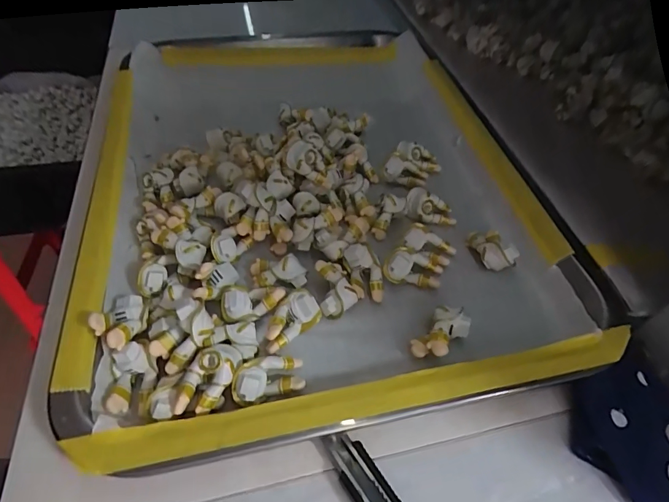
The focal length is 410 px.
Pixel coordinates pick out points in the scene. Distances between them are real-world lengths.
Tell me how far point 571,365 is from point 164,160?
256 mm

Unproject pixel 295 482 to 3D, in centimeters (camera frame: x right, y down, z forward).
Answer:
(-1.6, 9.4, 16.5)

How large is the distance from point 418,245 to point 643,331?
0.114 metres

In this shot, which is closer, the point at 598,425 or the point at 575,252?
the point at 598,425

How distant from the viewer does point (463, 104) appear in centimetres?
31.4

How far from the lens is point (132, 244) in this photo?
0.224 metres

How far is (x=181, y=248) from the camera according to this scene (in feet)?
0.666

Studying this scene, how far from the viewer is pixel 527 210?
24.5cm

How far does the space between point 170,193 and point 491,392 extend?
0.205 m

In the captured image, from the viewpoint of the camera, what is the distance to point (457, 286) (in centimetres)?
22.4

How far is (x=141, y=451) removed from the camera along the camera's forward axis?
0.151m

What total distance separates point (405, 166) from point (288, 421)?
0.585 ft

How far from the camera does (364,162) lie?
26.9 cm

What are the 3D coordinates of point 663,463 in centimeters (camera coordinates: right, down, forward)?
(13.8, 8.9, 17.0)

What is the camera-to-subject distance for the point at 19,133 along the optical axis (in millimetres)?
667

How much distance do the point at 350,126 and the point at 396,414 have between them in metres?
0.203

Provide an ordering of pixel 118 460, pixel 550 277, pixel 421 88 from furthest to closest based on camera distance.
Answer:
pixel 421 88, pixel 550 277, pixel 118 460

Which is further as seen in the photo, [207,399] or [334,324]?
[334,324]

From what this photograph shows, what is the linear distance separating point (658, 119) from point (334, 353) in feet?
0.897

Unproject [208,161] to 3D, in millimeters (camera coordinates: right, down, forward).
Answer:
(-80, -57, 258)

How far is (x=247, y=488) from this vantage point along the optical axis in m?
0.162

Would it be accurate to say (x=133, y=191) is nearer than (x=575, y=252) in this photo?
No

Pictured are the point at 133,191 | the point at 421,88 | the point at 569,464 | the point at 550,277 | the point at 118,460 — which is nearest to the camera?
the point at 118,460
